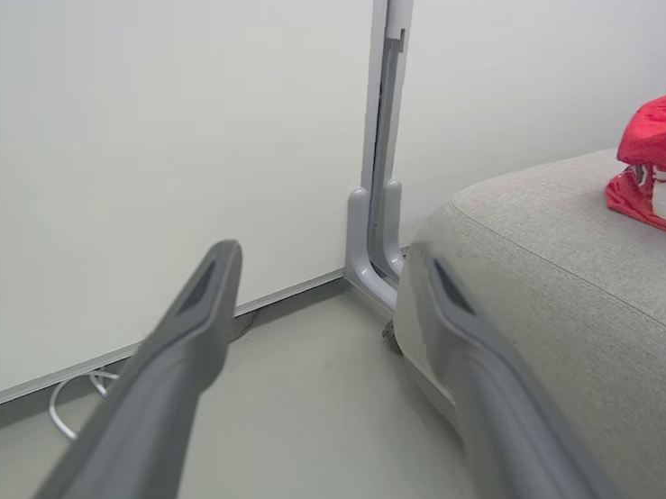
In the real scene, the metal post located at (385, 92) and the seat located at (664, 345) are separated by 21.2 inches, point to point.
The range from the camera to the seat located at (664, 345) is 13.0 inches.
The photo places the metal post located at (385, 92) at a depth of 28.2 inches.
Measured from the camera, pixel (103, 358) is 25.7 inches away.
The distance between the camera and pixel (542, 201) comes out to 18.9 inches.
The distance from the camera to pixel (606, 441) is 14.5 inches.
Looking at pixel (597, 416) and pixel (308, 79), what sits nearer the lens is pixel (597, 416).
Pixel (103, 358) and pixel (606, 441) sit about 24.8 inches from each other.
